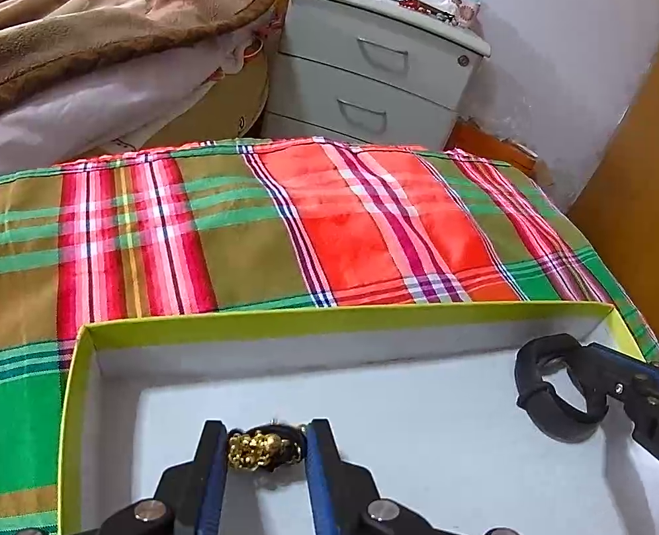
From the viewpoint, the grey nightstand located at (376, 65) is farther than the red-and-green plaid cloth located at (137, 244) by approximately 57 centimetres.
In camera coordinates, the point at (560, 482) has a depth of 15 centimetres.
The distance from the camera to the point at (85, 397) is 10 centimetres.
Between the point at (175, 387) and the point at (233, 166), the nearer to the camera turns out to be the point at (175, 387).
